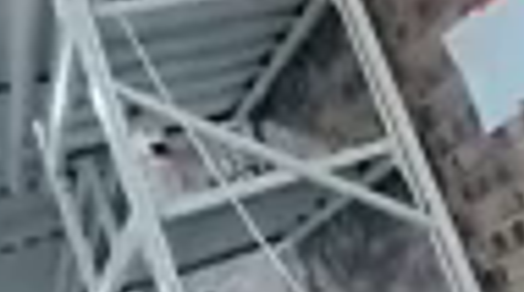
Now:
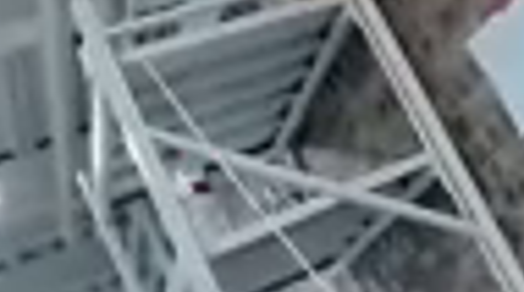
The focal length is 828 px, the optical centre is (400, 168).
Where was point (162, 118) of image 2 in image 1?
[132, 74]
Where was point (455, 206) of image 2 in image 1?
[411, 196]
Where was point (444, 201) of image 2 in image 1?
[400, 189]
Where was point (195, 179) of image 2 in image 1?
[155, 139]
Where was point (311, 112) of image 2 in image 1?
[277, 87]
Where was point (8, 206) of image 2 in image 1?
out of view
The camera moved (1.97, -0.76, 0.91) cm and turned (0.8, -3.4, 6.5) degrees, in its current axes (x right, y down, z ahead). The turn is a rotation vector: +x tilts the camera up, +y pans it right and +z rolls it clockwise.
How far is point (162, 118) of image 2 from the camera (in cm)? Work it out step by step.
Match in image 1: (132, 74)
Lens distortion: too large to triangulate
Estimated depth: about 193.9 cm
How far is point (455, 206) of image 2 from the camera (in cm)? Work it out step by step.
Match in image 1: (411, 196)
Lens distortion: small
Corrected for the turn = (411, 196) rotated by (-0.8, 3.4, -6.5) degrees = (464, 203)
Disparity in x = 464 - 455 = 9 px, too small to triangulate
Estimated depth: about 176.6 cm
